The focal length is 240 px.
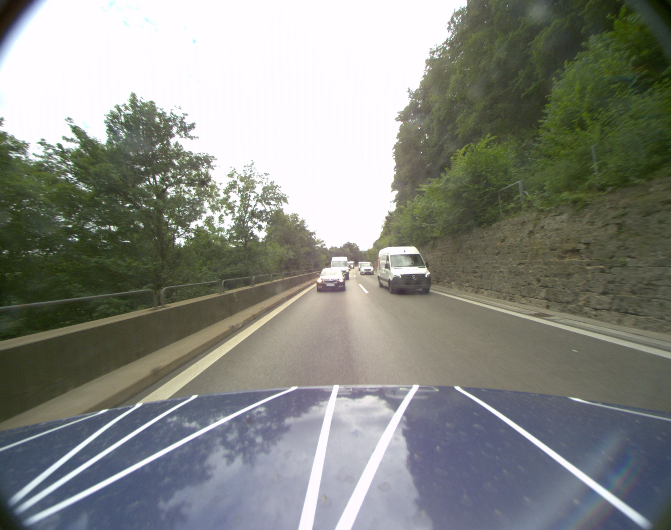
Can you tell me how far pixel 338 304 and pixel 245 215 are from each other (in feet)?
49.7

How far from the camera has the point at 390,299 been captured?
11.0 meters

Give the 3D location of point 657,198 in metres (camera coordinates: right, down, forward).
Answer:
(6.71, -1.44, 4.93)

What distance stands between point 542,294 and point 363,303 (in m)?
5.94

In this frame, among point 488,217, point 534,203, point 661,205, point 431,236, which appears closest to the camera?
point 661,205

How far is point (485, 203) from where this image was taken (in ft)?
35.4

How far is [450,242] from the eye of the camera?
14.4 m

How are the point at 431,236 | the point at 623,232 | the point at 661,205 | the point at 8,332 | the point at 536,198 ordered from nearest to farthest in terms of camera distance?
the point at 661,205, the point at 623,232, the point at 8,332, the point at 536,198, the point at 431,236

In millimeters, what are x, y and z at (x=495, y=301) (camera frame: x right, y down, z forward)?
(6135, 1319, 9101)

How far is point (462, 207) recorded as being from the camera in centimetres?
1258

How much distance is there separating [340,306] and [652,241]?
26.9ft

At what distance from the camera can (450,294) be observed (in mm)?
11855

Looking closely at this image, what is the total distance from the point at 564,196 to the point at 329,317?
8045 millimetres

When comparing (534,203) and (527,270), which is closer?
(527,270)

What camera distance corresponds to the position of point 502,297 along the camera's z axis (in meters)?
8.82

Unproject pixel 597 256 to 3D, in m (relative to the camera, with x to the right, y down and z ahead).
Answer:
(6.45, -0.27, 5.84)

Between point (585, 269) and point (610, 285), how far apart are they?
757mm

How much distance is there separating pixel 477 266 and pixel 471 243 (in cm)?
157

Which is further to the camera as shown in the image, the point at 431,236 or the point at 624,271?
the point at 431,236

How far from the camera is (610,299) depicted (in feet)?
17.4

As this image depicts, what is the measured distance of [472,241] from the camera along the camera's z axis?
1181 cm

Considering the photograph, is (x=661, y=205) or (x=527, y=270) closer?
(x=661, y=205)

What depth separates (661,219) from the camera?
190 inches
